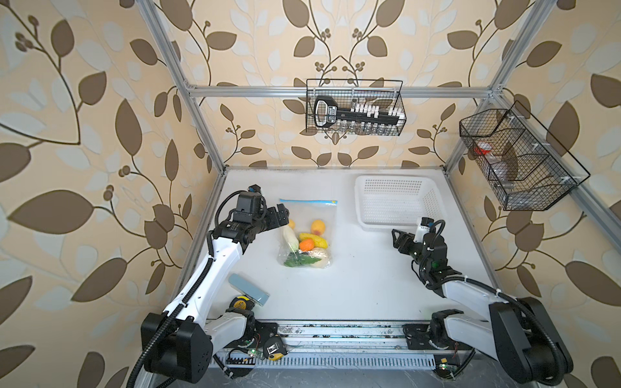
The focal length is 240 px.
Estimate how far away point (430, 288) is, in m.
0.659
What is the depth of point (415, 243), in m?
0.795
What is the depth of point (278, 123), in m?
1.053
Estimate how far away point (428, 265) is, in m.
0.696
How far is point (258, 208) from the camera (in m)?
0.638
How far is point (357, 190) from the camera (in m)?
1.016
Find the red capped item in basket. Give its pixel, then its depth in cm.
(485, 148), 82.0 cm
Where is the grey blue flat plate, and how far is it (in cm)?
(245, 287), 85.4 cm
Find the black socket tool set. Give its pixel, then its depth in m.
(327, 113), 0.856 m
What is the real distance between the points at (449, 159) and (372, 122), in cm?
58.4
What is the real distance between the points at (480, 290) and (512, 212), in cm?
51.0
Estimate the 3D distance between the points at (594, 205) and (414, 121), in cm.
64.4
